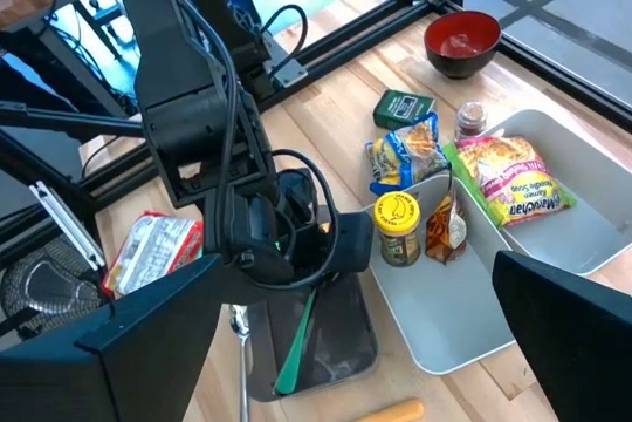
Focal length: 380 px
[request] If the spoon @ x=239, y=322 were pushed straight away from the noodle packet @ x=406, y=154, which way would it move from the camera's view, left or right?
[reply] left
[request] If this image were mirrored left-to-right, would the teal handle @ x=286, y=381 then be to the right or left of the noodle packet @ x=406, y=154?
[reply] right
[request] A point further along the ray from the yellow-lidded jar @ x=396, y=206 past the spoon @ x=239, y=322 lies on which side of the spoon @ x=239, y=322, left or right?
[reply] left
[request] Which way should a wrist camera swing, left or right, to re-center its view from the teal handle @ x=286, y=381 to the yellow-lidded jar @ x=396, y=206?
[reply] right
